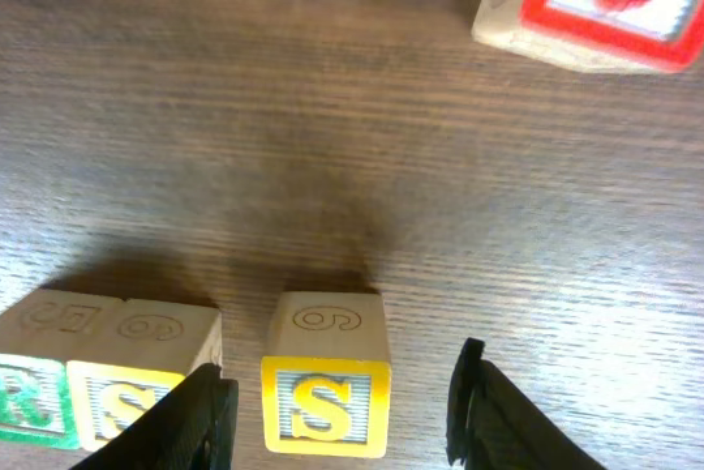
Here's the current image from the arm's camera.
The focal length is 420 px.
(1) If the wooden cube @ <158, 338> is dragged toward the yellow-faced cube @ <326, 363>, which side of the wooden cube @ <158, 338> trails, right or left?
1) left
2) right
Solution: 1
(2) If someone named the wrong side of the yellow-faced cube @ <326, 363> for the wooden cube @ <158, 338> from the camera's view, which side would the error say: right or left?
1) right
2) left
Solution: 1
